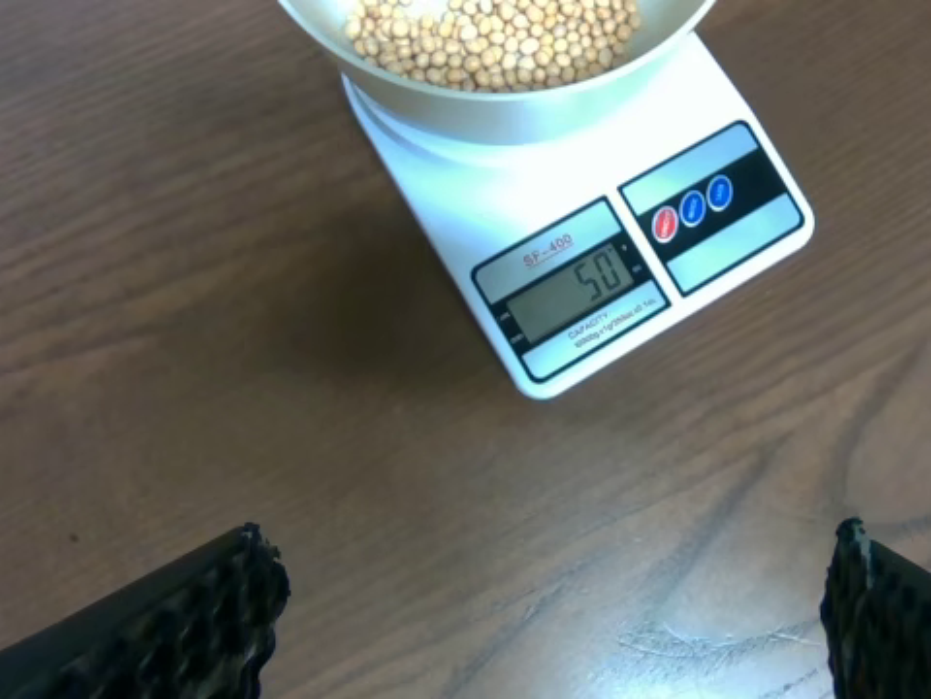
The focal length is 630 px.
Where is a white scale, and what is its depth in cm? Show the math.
Position in the image: (600, 226)
Edge pixels: (434, 249), (724, 75)
Span in pixels = sqrt((724 - 434)**2 + (249 - 75)**2) = 338 px
Actual span ~ 15.2 cm
Distance = focal length * actual span / span in pixels = 630 * 15.2 / 338 = 28.3 cm
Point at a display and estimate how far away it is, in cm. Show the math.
Position in the image: (596, 278)
Edge pixels: (516, 323), (622, 262)
Span in pixels = sqrt((622 - 516)**2 + (323 - 262)**2) = 122 px
Actual span ~ 5.3 cm
Distance = focal length * actual span / span in pixels = 630 * 5.3 / 122 = 27.4 cm
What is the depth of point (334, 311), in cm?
27.9
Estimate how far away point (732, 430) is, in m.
0.278
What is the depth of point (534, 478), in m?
0.270
